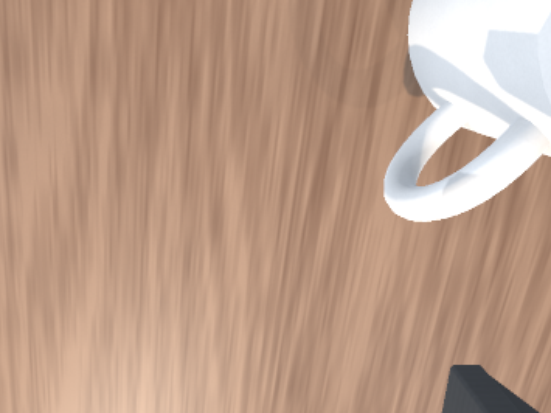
Input: how far away is the spot at x=474, y=183 from the spot at x=506, y=69
Measure in centimetres. Reply in plain English.
Output: It comes to 2.7 centimeters.
Input: Give an estimate of the distance between the spot at x=90, y=301 and the spot at x=11, y=382. Measure in centimetres. Reply in plain English.
Output: They're about 6.1 centimeters apart.
Input: Which one is closer up, the spot at x=11, y=382 or the spot at x=474, y=183? Reply in plain English.
Output: Looks like the spot at x=474, y=183.
Input: From where this photo was taken, how far away is the spot at x=90, y=301 (centimetres)? Reply in plain English.
Output: I'd say 20.2 centimeters.
